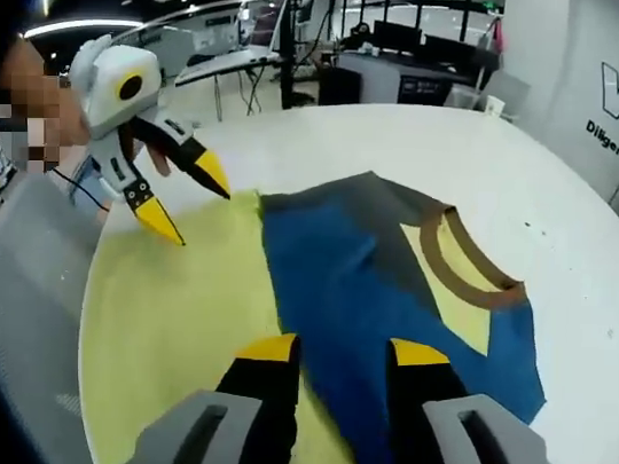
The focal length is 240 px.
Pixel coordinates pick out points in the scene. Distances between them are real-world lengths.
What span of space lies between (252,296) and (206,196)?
162 mm

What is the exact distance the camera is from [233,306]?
7.37 inches

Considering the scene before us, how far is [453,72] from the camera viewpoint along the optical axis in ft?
5.417

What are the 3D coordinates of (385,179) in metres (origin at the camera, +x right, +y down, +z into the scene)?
(0.098, -0.069, 0.299)

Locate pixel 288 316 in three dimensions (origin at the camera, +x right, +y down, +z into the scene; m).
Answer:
(-0.017, 0.064, 0.177)

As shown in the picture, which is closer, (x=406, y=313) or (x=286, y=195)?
(x=406, y=313)

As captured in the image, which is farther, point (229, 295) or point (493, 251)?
point (493, 251)

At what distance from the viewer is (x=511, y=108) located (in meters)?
1.257

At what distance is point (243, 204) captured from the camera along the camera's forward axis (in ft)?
0.872

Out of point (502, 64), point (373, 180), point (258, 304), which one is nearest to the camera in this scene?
point (258, 304)

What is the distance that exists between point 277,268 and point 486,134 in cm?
63.3

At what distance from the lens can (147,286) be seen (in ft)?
0.648

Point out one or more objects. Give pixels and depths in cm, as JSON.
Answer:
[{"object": "garment", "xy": [379, 285], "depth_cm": 19.2}]

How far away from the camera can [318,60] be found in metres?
3.517

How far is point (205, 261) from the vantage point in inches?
8.61

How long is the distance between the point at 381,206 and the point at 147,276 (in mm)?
264

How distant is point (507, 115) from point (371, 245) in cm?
209.0

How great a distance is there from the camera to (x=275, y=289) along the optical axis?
0.196m
